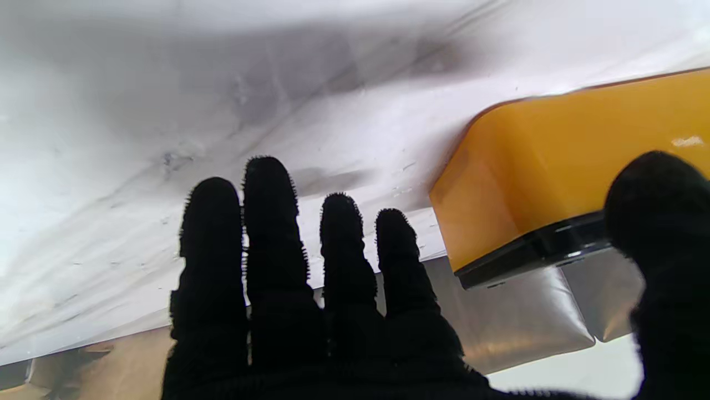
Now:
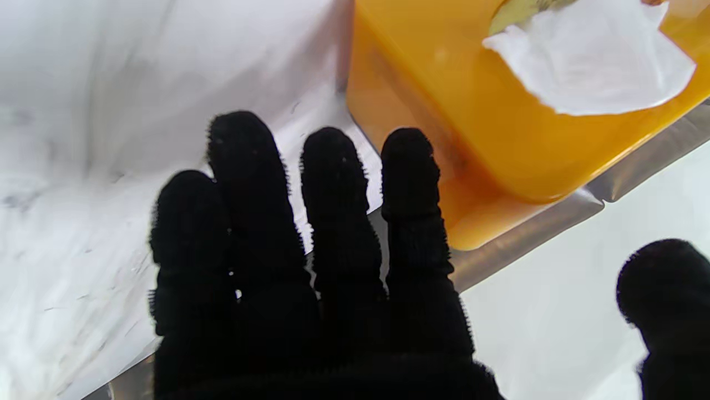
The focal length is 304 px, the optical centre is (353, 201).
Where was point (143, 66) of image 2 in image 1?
[354, 97]
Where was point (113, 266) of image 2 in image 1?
[165, 245]
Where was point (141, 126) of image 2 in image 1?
[307, 138]
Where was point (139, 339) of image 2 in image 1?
[104, 323]
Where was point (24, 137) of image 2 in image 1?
[230, 114]
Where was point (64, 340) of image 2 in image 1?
[53, 299]
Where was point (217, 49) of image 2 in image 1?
[407, 104]
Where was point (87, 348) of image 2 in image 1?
[59, 315]
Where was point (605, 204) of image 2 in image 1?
[596, 343]
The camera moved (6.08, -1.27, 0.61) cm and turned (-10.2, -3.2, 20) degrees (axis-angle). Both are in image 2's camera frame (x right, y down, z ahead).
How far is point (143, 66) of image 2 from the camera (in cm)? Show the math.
Same point in image 1: (354, 97)
Lens distortion: small
With the camera's turn undone = (354, 97) rotated by (10.2, 3.2, -20) degrees = (323, 37)
Shift in x = 323 − 143 = 180 px
Pixels from centre = 323 − 353 = -30 px
Depth = (focal length × move right − pixels from centre × move ahead) ÷ shift = (304 × 6.08 − (-30) × 0.61) ÷ 180 = (1848.32 − (-18.3)) ÷ 180 = 1866.62 ÷ 180 = 10.4 cm
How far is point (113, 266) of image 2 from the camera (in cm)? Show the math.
Same point in image 1: (165, 245)
Lens distortion: small
With the camera's turn undone = (165, 245) rotated by (10.2, 3.2, -20) degrees = (208, 246)
Shift in x = 208 − 113 = 95 px
Pixels from centre = 208 − 353 = -145 px
Depth = (focal length × move right − pixels from centre × move ahead) ÷ shift = (304 × 6.08 − (-145) × 0.61) ÷ 95 = (1848.32 − (-88.45)) ÷ 95 = 1936.77 ÷ 95 = 20.4 cm
